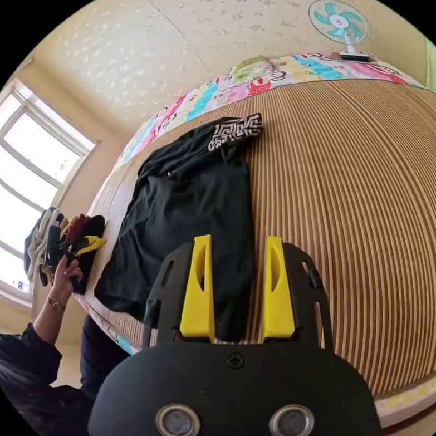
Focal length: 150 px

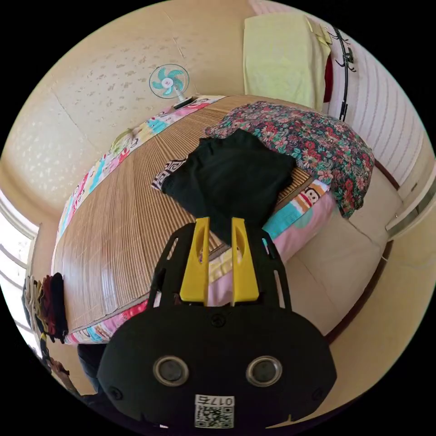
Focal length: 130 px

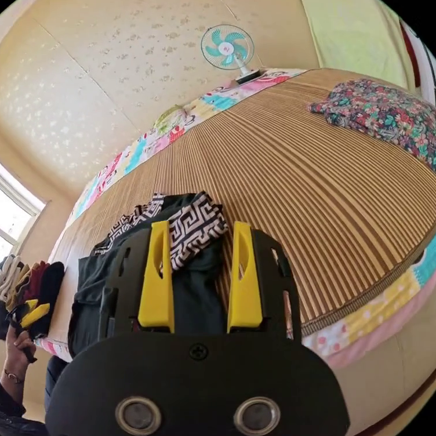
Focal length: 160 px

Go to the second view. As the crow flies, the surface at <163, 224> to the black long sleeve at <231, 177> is 0.246 meters.
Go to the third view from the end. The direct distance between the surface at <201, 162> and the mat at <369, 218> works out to 0.446 meters.
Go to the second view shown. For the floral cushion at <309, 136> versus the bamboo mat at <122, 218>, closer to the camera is the floral cushion.
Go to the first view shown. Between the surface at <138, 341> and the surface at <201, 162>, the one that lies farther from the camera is the surface at <201, 162>.
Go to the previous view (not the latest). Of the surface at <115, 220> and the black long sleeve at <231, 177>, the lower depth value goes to the black long sleeve at <231, 177>.
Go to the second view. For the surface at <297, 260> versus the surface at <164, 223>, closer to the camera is the surface at <164, 223>.
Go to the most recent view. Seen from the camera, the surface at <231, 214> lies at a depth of 0.361 meters.
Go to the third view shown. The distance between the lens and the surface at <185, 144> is 0.768 meters.
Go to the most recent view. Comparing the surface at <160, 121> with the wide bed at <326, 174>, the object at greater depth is the surface at <160, 121>.
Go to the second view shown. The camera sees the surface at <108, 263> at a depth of 0.366 meters.
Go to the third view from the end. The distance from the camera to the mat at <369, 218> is 0.191 meters.
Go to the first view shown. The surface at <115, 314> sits 0.388 meters from the camera.
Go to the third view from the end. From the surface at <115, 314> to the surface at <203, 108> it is 1.110 meters.
